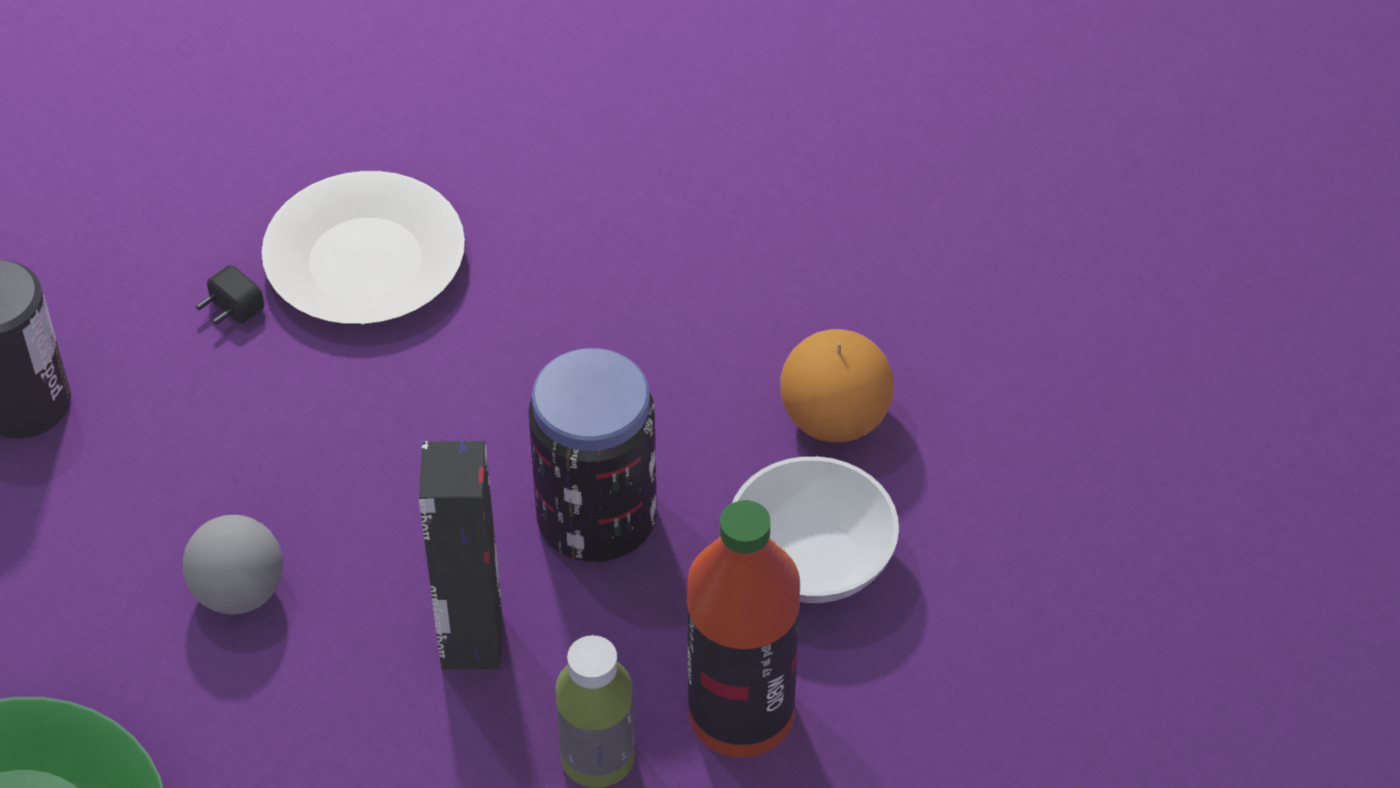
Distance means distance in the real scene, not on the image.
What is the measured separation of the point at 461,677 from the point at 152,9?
681 millimetres

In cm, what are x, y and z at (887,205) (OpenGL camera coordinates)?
(14.0, 14.1, -212.0)

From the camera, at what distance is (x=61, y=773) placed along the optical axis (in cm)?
181.4

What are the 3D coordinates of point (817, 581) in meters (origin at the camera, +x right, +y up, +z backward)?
(0.079, -0.126, -1.907)

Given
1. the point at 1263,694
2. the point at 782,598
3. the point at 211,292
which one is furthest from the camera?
the point at 211,292

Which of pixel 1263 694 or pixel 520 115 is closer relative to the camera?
pixel 1263 694

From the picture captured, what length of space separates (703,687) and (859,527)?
20.3 cm

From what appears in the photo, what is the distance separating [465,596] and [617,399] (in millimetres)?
160

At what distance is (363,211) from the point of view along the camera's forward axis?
210.8 centimetres

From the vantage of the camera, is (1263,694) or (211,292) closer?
(1263,694)

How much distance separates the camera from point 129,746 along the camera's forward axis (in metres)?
1.808

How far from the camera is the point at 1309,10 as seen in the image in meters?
2.248

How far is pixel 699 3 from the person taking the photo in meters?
2.253

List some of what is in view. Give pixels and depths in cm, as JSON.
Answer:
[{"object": "ball", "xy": [232, 564], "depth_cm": 184.8}, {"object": "jar", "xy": [593, 454], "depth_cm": 182.5}]

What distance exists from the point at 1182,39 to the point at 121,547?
910 mm

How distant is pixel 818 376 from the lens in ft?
6.345

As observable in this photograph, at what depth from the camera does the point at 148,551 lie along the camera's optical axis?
1927mm

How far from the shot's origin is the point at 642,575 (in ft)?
6.281
